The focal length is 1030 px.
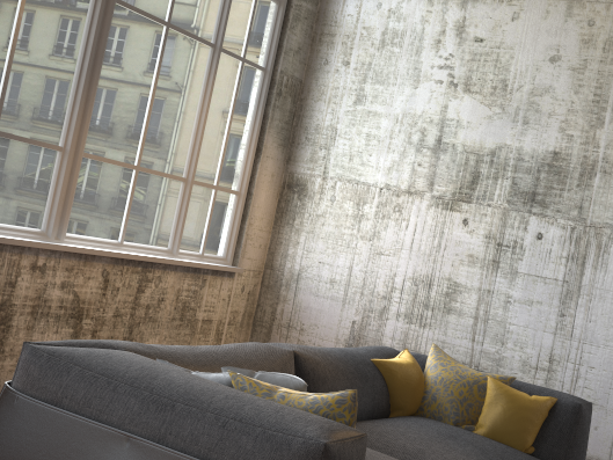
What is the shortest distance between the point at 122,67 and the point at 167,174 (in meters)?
0.95

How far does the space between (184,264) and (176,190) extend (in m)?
0.56

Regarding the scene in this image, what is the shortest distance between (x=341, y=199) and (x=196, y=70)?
1712 mm

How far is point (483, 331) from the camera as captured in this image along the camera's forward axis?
7.84 metres

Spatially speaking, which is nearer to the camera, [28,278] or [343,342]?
[28,278]

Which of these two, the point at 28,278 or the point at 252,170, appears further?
the point at 252,170

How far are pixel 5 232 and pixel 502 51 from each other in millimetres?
4044

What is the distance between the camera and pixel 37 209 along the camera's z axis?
647cm

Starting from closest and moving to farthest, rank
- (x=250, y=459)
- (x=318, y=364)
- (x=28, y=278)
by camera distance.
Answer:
(x=250, y=459) → (x=318, y=364) → (x=28, y=278)

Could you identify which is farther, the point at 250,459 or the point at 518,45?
the point at 518,45

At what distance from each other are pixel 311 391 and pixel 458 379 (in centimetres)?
94

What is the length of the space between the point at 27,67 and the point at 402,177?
3286 mm

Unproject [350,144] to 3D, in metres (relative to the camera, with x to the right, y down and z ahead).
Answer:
(0.37, -0.72, 8.55)

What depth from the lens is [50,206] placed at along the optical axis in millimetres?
6553

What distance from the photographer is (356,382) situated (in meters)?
4.85

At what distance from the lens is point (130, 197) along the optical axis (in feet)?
23.7

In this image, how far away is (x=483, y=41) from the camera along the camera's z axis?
8.07 meters

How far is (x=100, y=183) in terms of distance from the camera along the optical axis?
6.93 meters

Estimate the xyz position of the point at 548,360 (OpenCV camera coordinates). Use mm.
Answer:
(1786, 965, 7581)

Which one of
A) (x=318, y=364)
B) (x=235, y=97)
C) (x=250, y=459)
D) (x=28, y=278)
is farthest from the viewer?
(x=235, y=97)

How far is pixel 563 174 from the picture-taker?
766 cm

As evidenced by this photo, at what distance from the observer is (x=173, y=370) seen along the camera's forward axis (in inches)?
131

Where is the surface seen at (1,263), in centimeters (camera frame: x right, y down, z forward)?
(-183, 20, 620)
